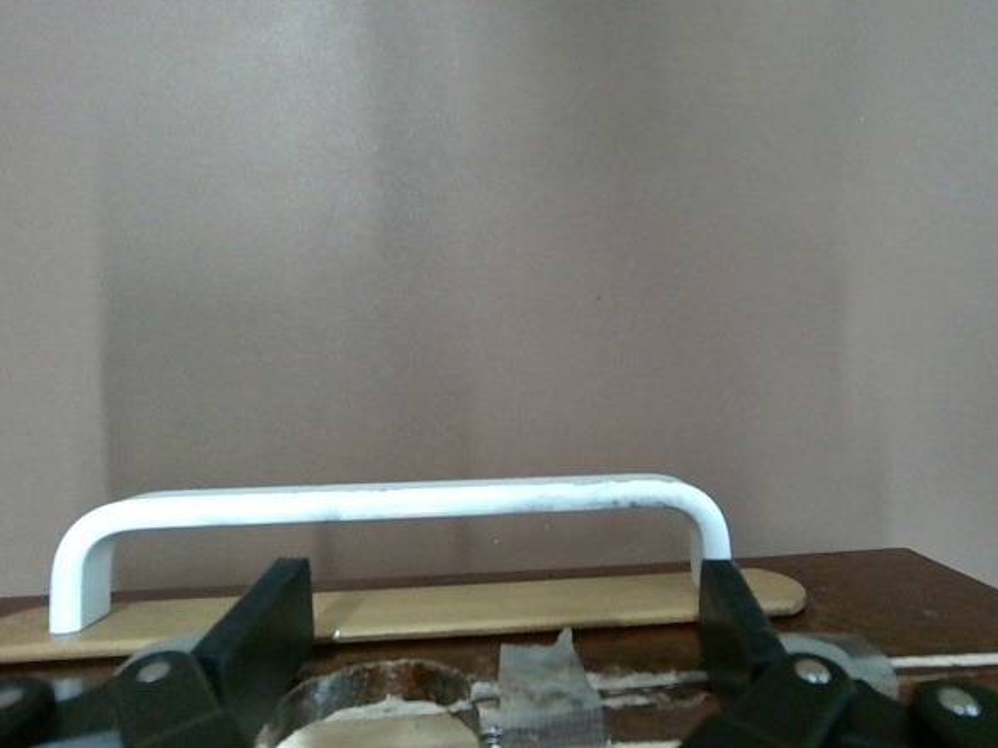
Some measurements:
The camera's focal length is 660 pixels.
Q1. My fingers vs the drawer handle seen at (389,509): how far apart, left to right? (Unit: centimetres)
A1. Left by 3.0 cm

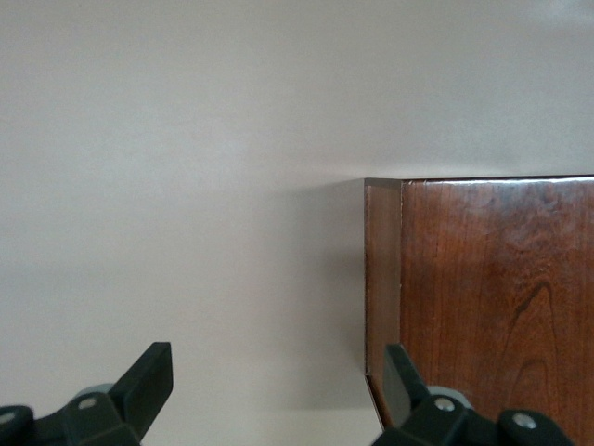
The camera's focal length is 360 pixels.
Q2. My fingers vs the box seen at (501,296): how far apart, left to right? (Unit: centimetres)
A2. Right by 23.2 cm

